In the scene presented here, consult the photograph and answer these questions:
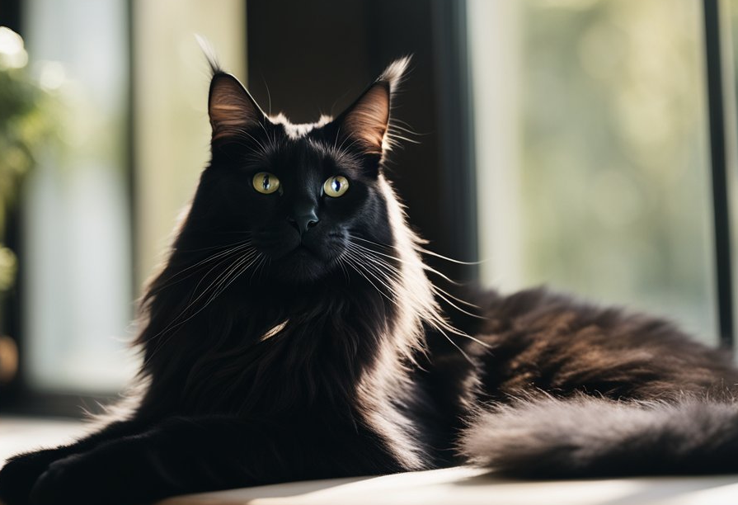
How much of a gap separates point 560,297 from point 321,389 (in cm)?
62

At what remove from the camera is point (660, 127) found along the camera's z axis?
650cm

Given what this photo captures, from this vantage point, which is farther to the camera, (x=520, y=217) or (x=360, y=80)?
(x=520, y=217)

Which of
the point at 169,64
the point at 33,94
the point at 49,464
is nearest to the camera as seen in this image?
the point at 49,464

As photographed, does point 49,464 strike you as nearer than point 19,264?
Yes

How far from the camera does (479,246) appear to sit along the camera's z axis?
2.16 meters

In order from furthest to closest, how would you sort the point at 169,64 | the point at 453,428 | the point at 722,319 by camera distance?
the point at 169,64, the point at 722,319, the point at 453,428

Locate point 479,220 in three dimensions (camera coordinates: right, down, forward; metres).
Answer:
(0.31, -0.09, 2.17)

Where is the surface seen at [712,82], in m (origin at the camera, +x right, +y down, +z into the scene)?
(0.77, -0.38, 1.77)

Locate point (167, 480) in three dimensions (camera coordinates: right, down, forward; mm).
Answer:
(-258, 292, 992)

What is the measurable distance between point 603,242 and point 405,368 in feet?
18.7

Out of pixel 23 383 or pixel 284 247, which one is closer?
pixel 284 247

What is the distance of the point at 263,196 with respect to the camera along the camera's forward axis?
47.0 inches

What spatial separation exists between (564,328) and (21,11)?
104 inches

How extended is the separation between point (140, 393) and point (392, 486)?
0.55 meters

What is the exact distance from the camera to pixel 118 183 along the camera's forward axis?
2.86 m

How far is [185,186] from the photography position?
279cm

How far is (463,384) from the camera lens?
133 cm

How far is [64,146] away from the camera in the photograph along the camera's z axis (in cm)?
256

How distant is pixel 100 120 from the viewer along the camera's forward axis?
290 cm

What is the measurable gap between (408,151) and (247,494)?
123cm

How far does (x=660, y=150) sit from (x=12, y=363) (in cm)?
550

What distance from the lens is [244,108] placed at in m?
1.24
